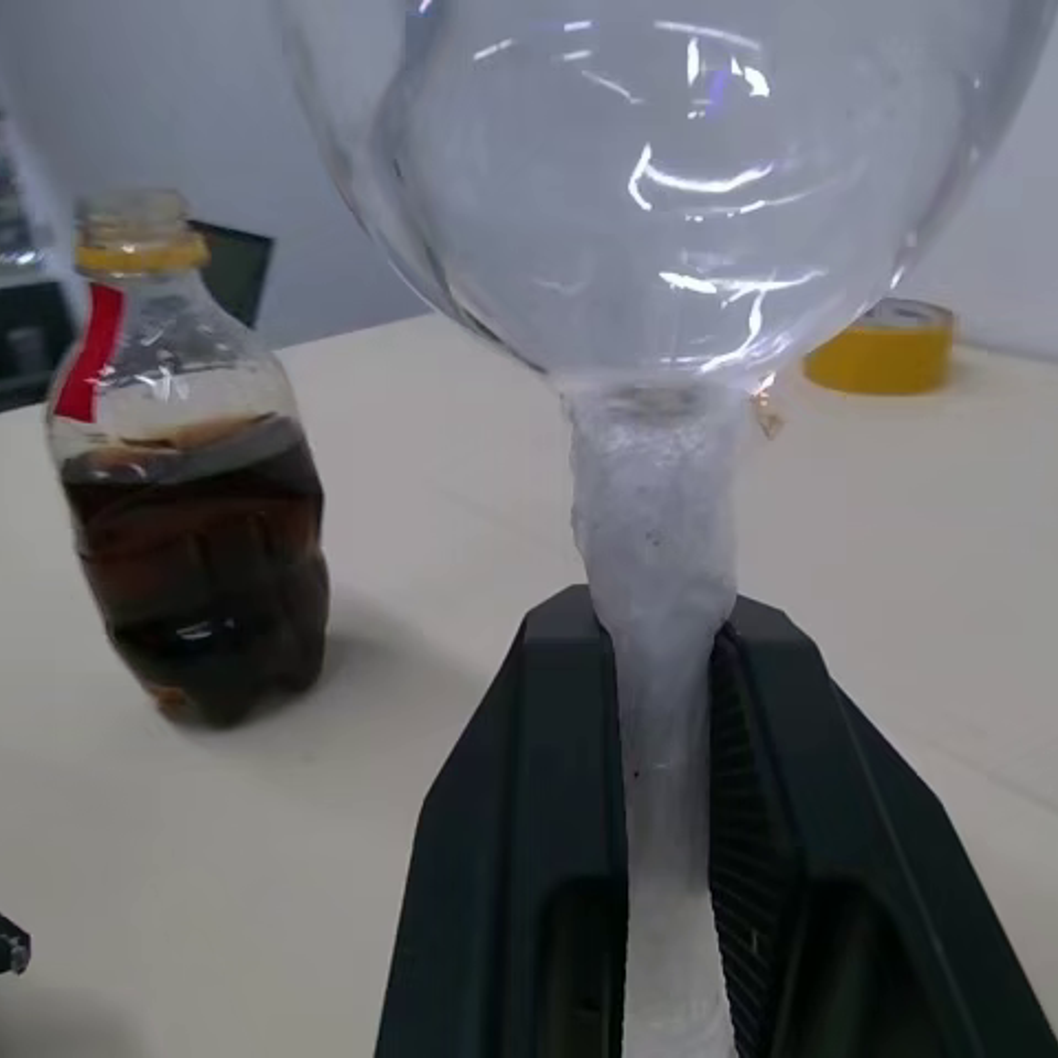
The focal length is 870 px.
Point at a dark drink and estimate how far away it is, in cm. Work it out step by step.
Pixel: (195, 578)
Edges: (109, 197), (253, 713)
Apparent size = sqrt((253 - 109)^2 + (713 - 197)^2) = 536 px
Physical size ≈ 16.6 cm
Distance from the camera = focal length * physical size / apparent size = 870 * 16.6 / 536 = 26.9 cm
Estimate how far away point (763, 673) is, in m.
0.074
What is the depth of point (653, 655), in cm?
8.0
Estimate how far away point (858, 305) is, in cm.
10.1
